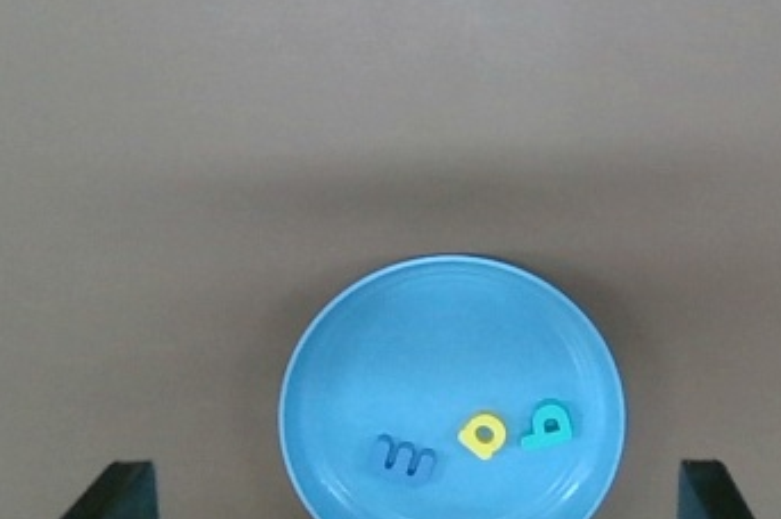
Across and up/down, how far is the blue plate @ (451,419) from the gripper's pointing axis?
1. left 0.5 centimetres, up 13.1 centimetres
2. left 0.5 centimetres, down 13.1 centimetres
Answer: 2
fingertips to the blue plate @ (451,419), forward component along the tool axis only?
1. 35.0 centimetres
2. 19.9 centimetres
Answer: 1
